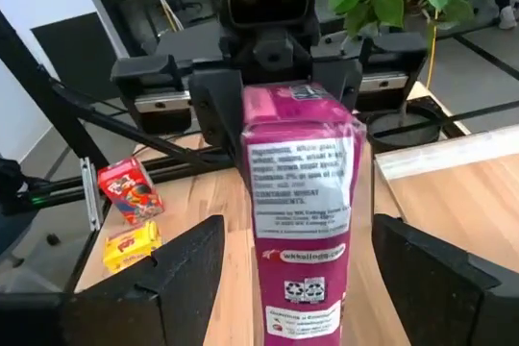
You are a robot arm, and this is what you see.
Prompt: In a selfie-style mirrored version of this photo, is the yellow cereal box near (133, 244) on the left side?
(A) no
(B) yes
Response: A

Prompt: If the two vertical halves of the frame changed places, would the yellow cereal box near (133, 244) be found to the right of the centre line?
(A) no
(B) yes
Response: B

